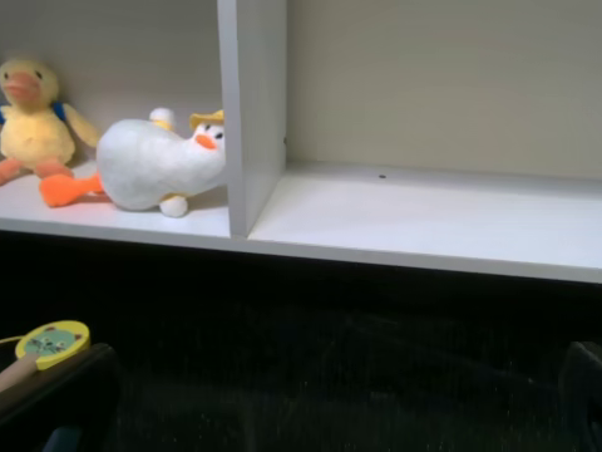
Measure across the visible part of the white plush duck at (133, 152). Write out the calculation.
Actual size ≈ 7.4 cm
Opposite edges: (131, 208), (135, 119)
Size in pixels = √((135 - 131)² + (208 - 119)²) = 89 px
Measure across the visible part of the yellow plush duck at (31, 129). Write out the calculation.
Actual size ≈ 10.7 cm
Opposite edges: (27, 60), (35, 171)
Size in pixels = √((35 - 27)² + (171 - 60)²) = 111 px
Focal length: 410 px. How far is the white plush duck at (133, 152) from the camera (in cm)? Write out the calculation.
Depth = focal length × actual size / size in pixels = 410 × 7.4 / 89 = 34.1 cm
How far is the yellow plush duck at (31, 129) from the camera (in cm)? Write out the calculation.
Depth = focal length × actual size / size in pixels = 410 × 10.7 / 111 = 39.5 cm
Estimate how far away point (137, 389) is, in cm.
29.7
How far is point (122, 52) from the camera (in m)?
0.43
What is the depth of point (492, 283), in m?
0.43
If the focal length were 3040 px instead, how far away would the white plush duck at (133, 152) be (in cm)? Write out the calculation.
Depth = focal length × actual size / size in pixels = 3040 × 7.4 / 89 = 252.8 cm
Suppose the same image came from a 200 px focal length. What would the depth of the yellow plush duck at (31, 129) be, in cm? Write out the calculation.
Depth = focal length × actual size / size in pixels = 200 × 10.7 / 111 = 19.3 cm
